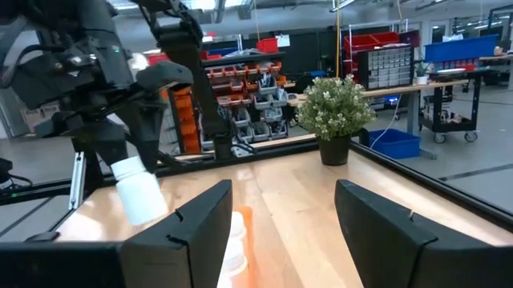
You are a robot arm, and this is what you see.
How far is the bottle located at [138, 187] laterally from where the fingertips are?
Something like 13 centimetres left.
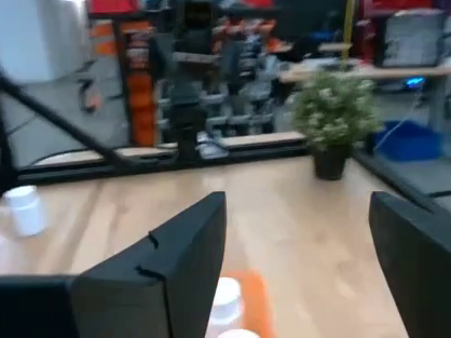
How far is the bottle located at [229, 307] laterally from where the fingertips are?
Something like 4 centimetres left.
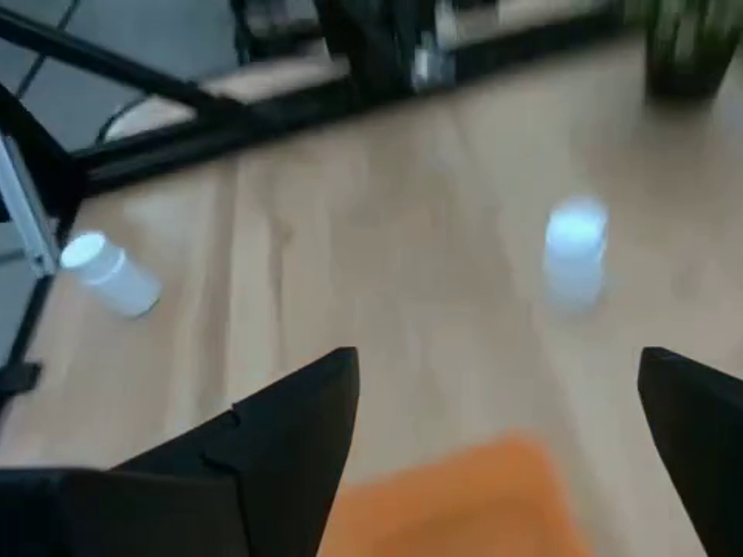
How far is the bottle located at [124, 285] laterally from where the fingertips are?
Something like 28 centimetres left.
